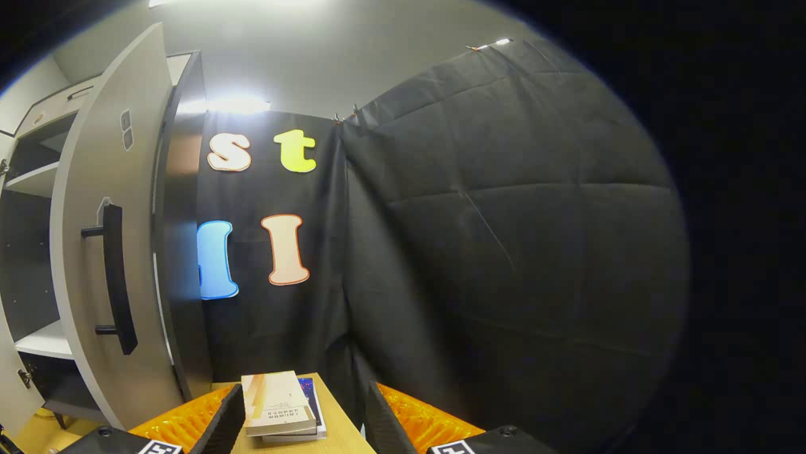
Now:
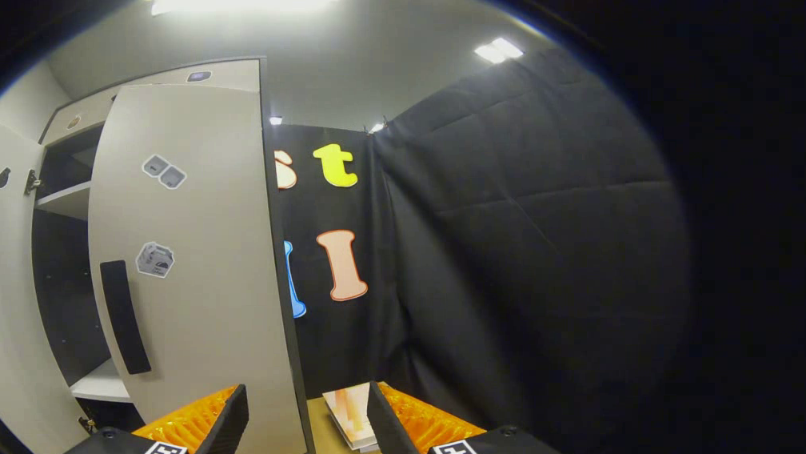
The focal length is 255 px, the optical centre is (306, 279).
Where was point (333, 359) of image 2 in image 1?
[265, 344]
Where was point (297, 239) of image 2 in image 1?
[240, 220]
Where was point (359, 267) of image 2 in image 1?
[302, 253]
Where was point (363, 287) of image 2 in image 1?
[304, 273]
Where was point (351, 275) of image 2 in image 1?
[293, 261]
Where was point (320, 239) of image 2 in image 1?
[264, 222]
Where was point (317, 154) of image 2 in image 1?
[277, 139]
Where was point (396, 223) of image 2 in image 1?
[349, 212]
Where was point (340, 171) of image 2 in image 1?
[298, 157]
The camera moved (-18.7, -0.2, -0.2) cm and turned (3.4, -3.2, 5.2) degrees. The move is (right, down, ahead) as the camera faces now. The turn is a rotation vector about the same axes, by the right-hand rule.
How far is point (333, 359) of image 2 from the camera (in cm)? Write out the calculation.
Match in image 1: (265, 344)
Lens distortion: too large to triangulate
Depth ≈ 101.5 cm
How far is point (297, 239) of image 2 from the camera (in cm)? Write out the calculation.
Match in image 1: (240, 220)
Lens distortion: too large to triangulate
Depth ≈ 100.3 cm
